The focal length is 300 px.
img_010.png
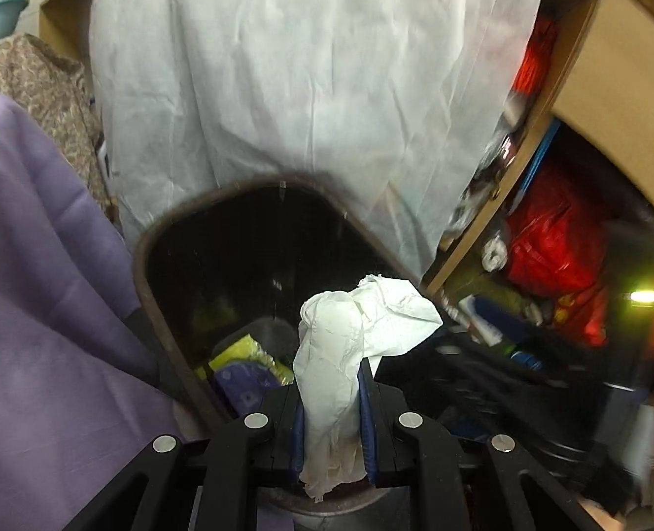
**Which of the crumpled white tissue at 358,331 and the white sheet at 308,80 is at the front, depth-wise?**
the crumpled white tissue

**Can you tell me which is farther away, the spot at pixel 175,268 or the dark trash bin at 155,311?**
the spot at pixel 175,268

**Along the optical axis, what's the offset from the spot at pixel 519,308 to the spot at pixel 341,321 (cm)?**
around -35.4 cm

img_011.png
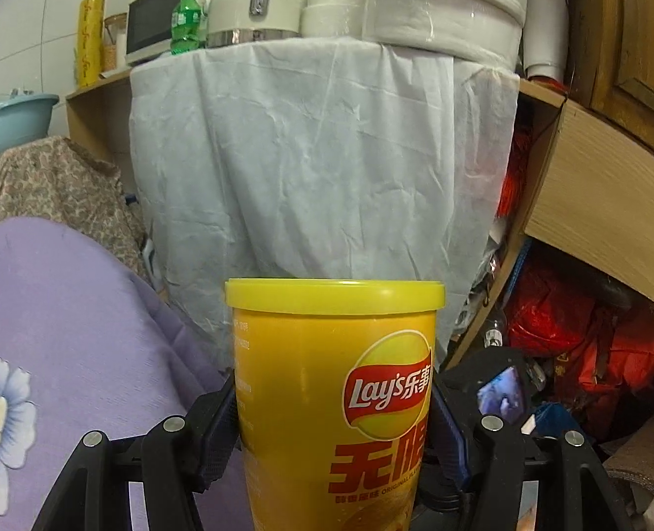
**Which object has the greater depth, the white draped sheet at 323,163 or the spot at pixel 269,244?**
the spot at pixel 269,244

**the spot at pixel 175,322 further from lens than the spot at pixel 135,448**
yep

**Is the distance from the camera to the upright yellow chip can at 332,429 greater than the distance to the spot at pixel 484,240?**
nope

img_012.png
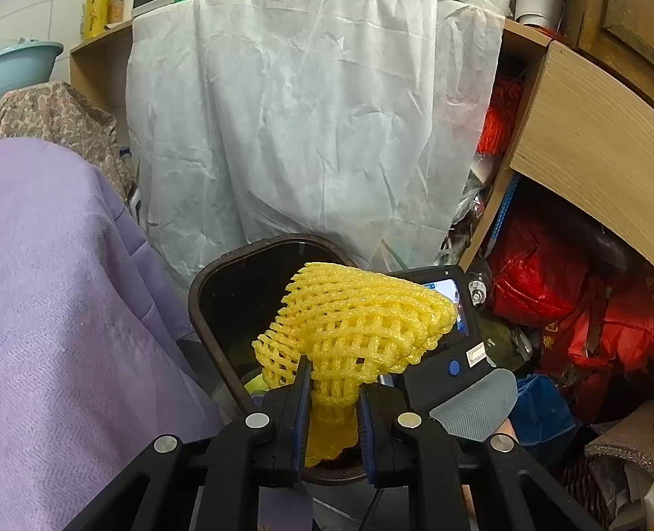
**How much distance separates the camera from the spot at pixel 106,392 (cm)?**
around 10.3 cm

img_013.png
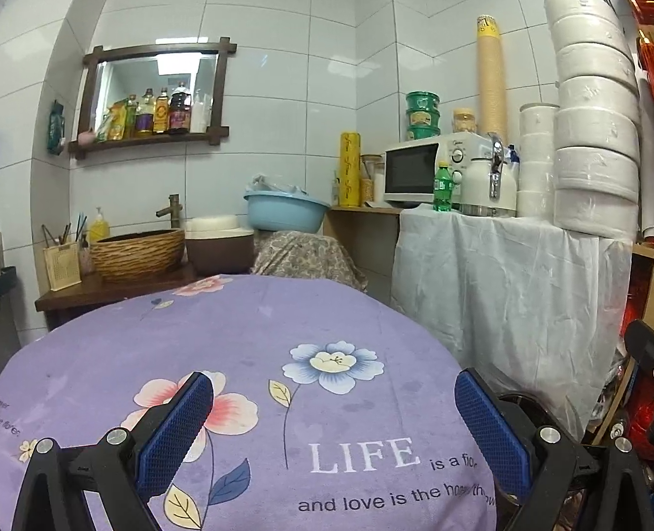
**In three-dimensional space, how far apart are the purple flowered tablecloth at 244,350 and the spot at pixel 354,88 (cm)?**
around 156.9 cm

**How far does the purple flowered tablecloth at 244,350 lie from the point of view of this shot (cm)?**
around 43.8 cm

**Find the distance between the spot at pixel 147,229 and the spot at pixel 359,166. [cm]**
around 100.4 cm

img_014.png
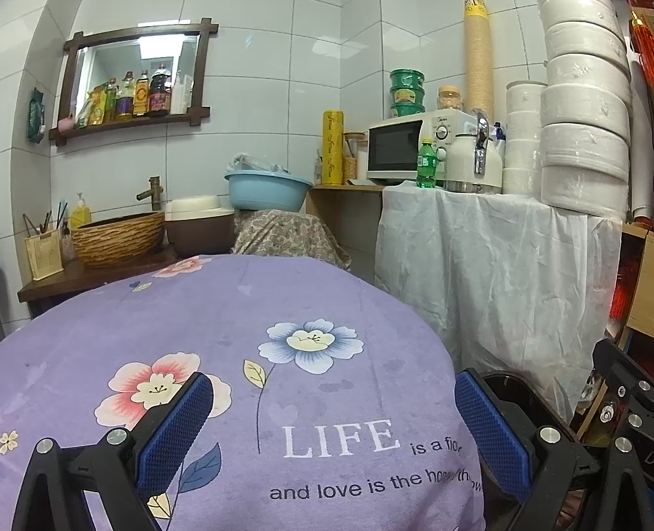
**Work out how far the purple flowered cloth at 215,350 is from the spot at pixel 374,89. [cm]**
around 130.6 cm

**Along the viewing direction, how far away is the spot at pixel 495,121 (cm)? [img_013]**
around 94.1 cm

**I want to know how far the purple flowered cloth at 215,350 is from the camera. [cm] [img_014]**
around 37.1 cm

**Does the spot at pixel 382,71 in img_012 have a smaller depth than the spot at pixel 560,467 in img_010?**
nope

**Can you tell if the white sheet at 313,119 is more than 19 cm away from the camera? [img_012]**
yep

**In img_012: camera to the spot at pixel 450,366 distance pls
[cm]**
around 16.5 cm

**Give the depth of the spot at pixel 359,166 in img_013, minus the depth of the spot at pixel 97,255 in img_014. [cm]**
58.7 cm

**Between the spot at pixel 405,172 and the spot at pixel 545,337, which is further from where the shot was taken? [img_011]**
the spot at pixel 545,337

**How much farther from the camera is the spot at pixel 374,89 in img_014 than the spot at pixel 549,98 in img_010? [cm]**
101.4 cm

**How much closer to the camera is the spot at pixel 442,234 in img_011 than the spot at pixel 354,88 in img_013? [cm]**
115.6 cm

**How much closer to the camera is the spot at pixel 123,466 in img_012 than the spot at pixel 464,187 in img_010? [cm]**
19.6 cm

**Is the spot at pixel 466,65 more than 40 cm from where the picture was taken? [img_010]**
nope

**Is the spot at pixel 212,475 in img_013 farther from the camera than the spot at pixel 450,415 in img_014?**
nope

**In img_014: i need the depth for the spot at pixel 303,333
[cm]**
around 42.5 cm

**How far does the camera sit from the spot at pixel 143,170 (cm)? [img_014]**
around 110.7 cm

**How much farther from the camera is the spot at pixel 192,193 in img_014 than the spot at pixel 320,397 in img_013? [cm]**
91.5 cm

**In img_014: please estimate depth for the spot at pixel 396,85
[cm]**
around 105.5 cm

